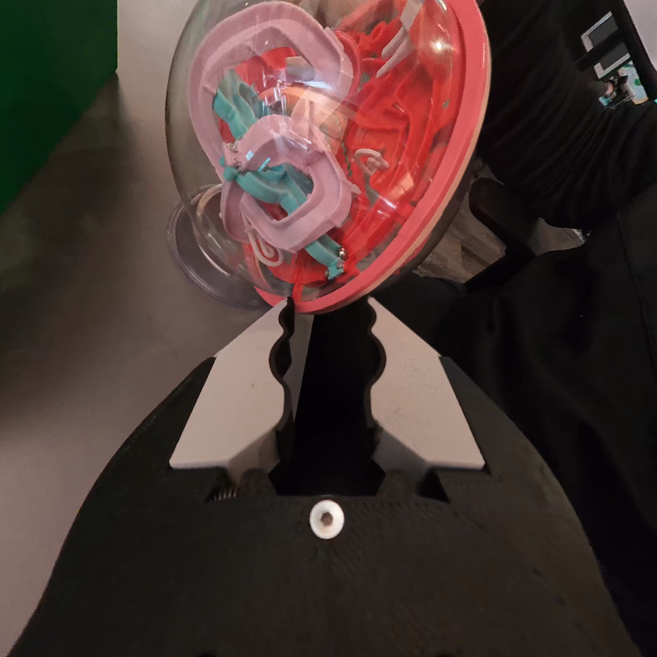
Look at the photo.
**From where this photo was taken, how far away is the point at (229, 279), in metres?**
Maybe 0.216m.

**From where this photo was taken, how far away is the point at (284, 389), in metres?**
Maybe 0.081m.

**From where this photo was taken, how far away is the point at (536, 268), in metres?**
Maybe 0.289m.

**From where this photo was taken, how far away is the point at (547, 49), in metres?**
Maybe 0.249m.

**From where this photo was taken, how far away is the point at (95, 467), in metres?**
Maybe 0.150m.

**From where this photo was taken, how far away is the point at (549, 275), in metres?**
Maybe 0.279m.

